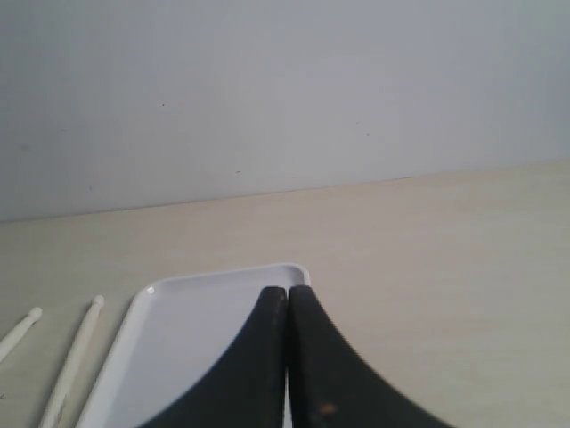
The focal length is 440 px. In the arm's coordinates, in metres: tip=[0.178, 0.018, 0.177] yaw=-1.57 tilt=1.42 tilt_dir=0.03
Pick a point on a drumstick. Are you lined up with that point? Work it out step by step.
Drumstick: at (56, 403)
Spot straight below the gripper: below the image
Offset right in the image: about -0.221 m
Offset up in the image: about 0.150 m
Image right, in the arm's axes = (cos(yaw), sin(yaw)) = (cos(-1.57), sin(-1.57)) = (0.001, -1.000)
Image up, in the arm's axes = (-sin(yaw), cos(yaw)) = (1.000, 0.001)
Move = offset right * image right + offset up * image up = -0.221 * (0.001, -1.000) + 0.150 * (1.000, 0.001) = (0.150, 0.221) m
New position = tip + move = (0.178, 0.018) + (0.150, 0.221) = (0.328, 0.239) m
Distance to move = sqrt(0.150^2 + 0.221^2) = 0.267 m
Lined up (within 0.02 m)? 0.267 >= 0.02, so no
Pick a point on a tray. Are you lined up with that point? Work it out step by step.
Tray: at (179, 325)
Spot straight below the gripper: below the image
Offset right in the image: about -0.135 m
Offset up in the image: about 0.232 m
Image right, in the arm's axes = (cos(yaw), sin(yaw)) = (cos(-1.57), sin(-1.57)) = (0.001, -1.000)
Image up, in the arm's axes = (-sin(yaw), cos(yaw)) = (1.000, 0.001)
Move = offset right * image right + offset up * image up = -0.135 * (0.001, -1.000) + 0.232 * (1.000, 0.001) = (0.232, 0.135) m
New position = tip + move = (0.178, 0.018) + (0.232, 0.135) = (0.410, 0.153) m
Distance to move = sqrt(0.232^2 + 0.135^2) = 0.268 m
Lined up (within 0.02 m)? 0.268 >= 0.02, so no
